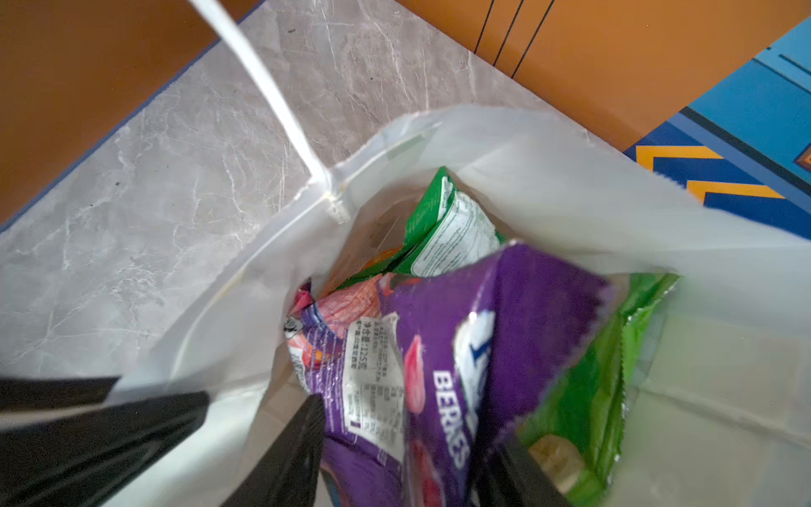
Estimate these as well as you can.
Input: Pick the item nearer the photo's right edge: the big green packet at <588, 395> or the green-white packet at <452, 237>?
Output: the big green packet
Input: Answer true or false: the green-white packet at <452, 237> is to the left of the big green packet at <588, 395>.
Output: true
